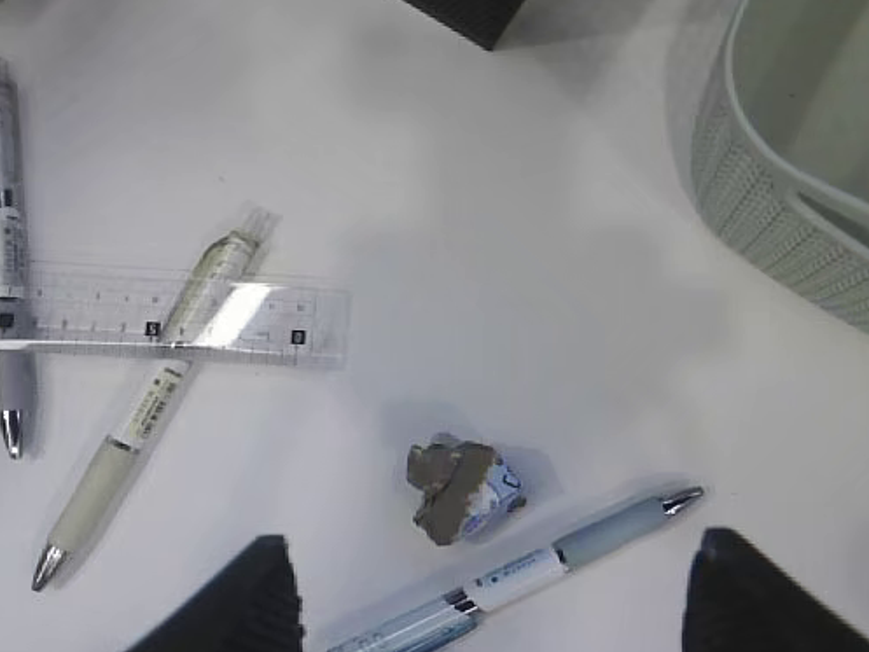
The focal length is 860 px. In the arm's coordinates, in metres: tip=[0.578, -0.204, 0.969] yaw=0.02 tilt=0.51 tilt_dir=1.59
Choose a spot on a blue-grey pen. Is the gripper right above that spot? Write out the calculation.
Blue-grey pen: pixel (410, 637)
Spot straight below the gripper: (477, 497)
Offset right in the image ≈ -0.022 m
Offset up in the image ≈ -0.047 m
Image right, in the arm's axes = (cos(yaw), sin(yaw)) = (cos(0.02), sin(0.02)) = (1.000, 0.020)
Image up, in the arm's axes = (-sin(yaw), cos(yaw)) = (-0.020, 1.000)
Move = offset right * image right + offset up * image up = -0.022 * (1.000, 0.020) + (-0.047) * (-0.020, 1.000) = (-0.021, -0.047) m
New position = tip + move = (0.578, -0.204) + (-0.021, -0.047) = (0.557, -0.251) m
Length of the move = sqrt((-0.021)^2 + (-0.047)^2) = 0.051 m
Lined up (within 0.02 m)? 0.051 >= 0.02, so no
